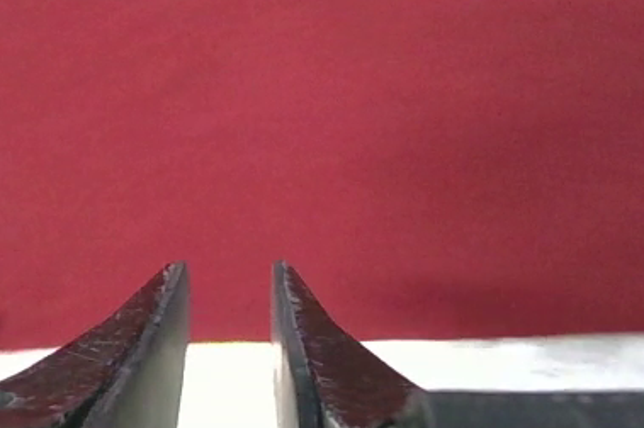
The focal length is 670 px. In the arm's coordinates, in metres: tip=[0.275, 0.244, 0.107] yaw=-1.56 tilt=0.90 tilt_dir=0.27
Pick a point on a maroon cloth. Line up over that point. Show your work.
Maroon cloth: at (444, 51)
Going straight down, the gripper lands at: (323, 249)
Error right in the picture ≈ 0.042 m
Error up in the picture ≈ 0.069 m
Picture right, in the arm's axes = (cos(yaw), sin(yaw)) = (cos(-1.56), sin(-1.56)) = (0.011, -1.000)
Picture up, in the arm's axes = (-sin(yaw), cos(yaw)) = (1.000, 0.011)
Move = error right * picture right + error up * picture up = 0.042 * (0.011, -1.000) + 0.069 * (1.000, 0.011) = (0.069, -0.041) m
New position = tip + move = (0.275, 0.244) + (0.069, -0.041) = (0.344, 0.203) m
Distance to move = sqrt(0.069^2 + (-0.041)^2) = 0.080 m
Lined up already (within 0.02 m)? 0.080 >= 0.02, so no
